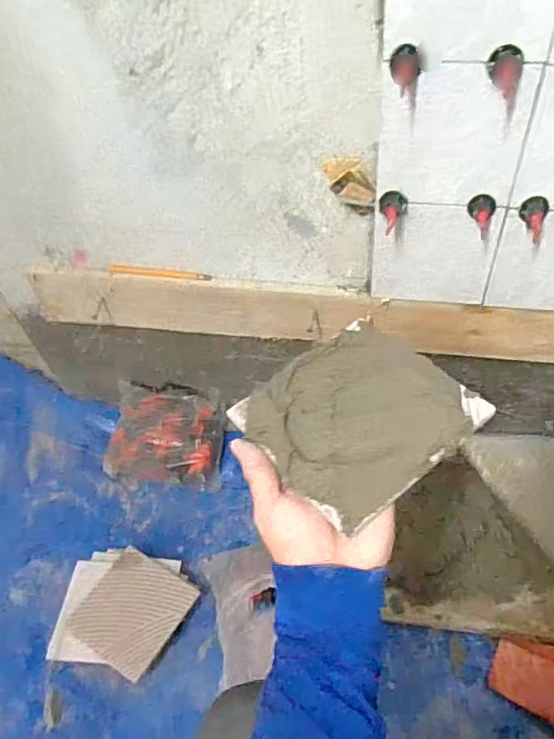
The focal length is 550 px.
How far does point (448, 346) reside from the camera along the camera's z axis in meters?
0.799

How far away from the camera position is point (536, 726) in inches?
28.74

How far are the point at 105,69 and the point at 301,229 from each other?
11.01 inches

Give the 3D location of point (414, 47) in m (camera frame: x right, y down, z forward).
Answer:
(0.130, -0.296, 0.516)

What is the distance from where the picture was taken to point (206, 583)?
0.920 meters

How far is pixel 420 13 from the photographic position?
496mm

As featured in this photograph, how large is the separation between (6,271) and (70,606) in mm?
535

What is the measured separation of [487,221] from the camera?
63.2 cm

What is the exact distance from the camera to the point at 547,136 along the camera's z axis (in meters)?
0.548

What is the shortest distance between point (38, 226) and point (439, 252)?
586mm

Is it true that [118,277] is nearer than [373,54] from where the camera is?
No

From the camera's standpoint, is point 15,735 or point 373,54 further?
point 15,735

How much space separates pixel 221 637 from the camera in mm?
840

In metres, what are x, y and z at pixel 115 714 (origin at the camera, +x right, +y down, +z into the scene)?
(-0.235, 0.514, 0.802)

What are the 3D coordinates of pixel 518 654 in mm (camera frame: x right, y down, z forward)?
(371, 437, 787)

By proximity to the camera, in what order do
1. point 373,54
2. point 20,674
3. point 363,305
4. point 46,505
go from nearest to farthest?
point 373,54
point 363,305
point 20,674
point 46,505

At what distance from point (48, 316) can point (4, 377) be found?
15.55 inches

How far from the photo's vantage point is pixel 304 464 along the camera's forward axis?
0.375 metres

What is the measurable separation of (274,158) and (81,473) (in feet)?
2.321

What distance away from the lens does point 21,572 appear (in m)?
0.974

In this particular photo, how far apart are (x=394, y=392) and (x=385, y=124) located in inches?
12.83

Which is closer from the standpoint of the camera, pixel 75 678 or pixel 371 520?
pixel 371 520

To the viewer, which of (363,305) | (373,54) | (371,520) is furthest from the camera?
(363,305)
